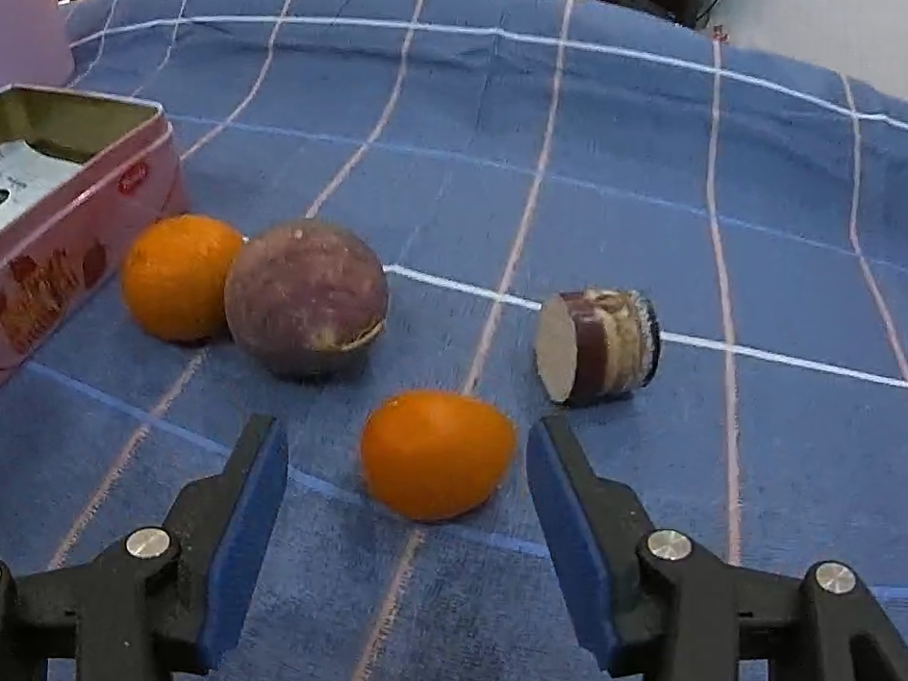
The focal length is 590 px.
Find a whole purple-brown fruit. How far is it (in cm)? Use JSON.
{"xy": [308, 296], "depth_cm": 16.0}
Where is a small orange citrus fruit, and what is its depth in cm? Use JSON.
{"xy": [174, 270], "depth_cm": 17.9}
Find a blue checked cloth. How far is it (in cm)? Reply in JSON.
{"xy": [826, 244], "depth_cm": 24.1}
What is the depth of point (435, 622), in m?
0.126
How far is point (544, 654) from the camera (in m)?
0.118
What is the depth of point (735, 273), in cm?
22.3
